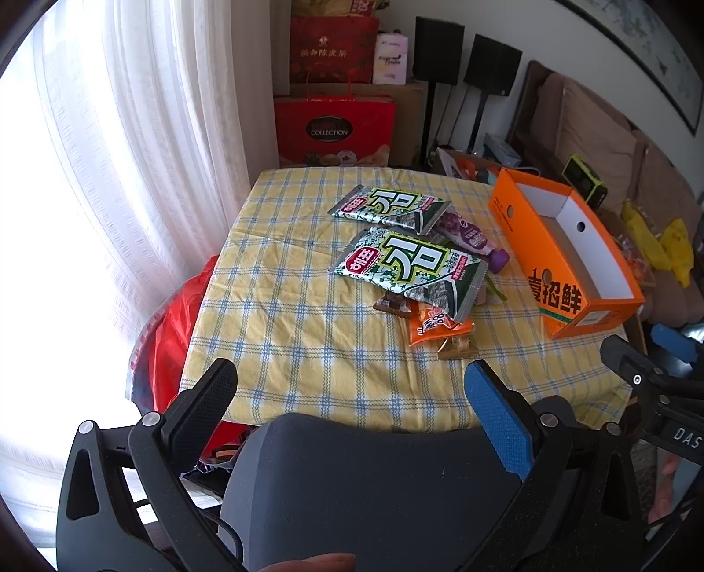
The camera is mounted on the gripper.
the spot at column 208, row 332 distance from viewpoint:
24.9 cm
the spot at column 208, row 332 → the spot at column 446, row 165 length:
73.5 cm
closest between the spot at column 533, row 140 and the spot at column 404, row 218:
the spot at column 404, row 218
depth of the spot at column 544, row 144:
76.4 cm
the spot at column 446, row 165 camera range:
70.1 cm
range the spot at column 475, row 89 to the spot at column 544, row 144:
35.2 cm
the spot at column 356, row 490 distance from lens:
14.9 cm
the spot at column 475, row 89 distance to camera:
79.5 cm
